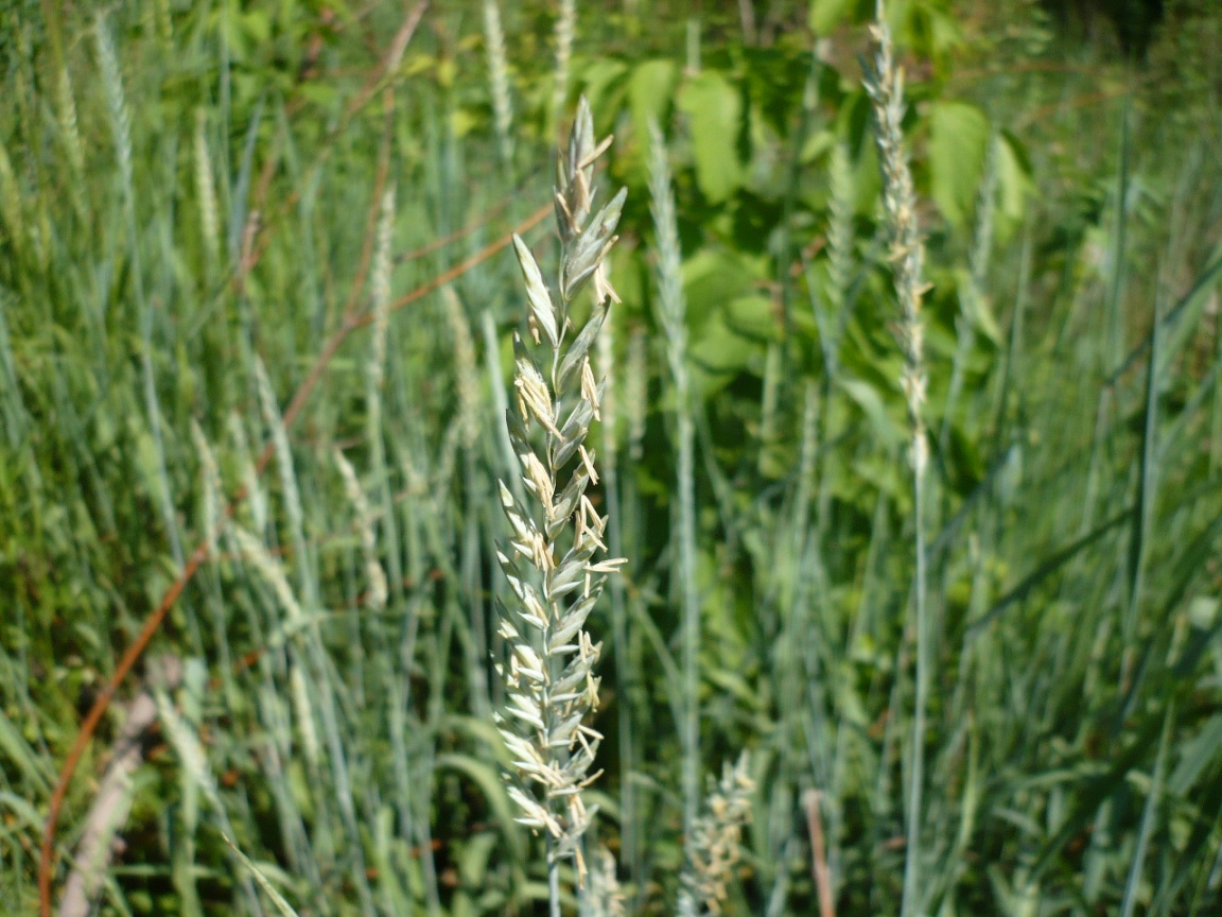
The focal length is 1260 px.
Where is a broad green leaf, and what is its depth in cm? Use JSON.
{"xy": [714, 132], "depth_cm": 76.2}
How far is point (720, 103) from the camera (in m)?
0.771
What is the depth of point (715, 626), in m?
0.771
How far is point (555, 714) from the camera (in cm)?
34.9
